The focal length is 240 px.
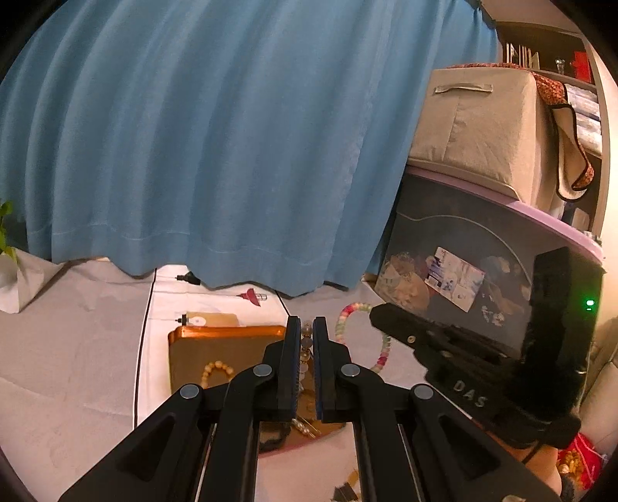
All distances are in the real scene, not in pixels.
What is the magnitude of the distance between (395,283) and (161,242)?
2.247 ft

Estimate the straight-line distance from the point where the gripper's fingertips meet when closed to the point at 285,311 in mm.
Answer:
445

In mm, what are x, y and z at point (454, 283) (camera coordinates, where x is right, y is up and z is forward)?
(376, -54, 520)

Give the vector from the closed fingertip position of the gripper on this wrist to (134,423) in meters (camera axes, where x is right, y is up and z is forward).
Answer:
(-0.228, -0.178, 0.065)

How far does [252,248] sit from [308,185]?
191 millimetres

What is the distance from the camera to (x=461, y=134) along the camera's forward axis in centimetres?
40.8

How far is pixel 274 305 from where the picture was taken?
575mm

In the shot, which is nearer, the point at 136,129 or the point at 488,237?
the point at 136,129

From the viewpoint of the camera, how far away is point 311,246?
0.56 m

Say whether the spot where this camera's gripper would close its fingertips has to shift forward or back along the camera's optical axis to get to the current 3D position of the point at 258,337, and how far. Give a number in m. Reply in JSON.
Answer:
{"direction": "forward", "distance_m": 0.320}

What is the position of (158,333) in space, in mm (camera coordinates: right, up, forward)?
(-275, -132, 363)

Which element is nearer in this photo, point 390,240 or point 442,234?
point 442,234

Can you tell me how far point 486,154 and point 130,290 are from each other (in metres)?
0.84

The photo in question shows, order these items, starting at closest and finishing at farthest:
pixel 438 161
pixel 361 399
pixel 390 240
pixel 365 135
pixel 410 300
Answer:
1. pixel 361 399
2. pixel 438 161
3. pixel 365 135
4. pixel 410 300
5. pixel 390 240

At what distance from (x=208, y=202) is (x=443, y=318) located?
643 millimetres

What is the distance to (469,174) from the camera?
0.42m

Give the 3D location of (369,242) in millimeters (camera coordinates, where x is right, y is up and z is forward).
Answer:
(176, 55, 659)

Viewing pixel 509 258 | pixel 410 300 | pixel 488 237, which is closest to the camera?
pixel 509 258

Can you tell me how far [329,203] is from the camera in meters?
0.53

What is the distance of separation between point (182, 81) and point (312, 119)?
298 millimetres

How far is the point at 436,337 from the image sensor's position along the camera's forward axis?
0.12m

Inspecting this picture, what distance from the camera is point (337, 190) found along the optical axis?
0.52 m

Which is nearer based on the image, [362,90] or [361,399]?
[361,399]

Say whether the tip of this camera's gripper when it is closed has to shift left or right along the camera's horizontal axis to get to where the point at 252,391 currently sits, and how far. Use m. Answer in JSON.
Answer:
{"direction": "left", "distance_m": 0.018}

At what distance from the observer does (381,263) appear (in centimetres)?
79.8

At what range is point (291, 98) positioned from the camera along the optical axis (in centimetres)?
41.3

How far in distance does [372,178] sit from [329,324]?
399 millimetres
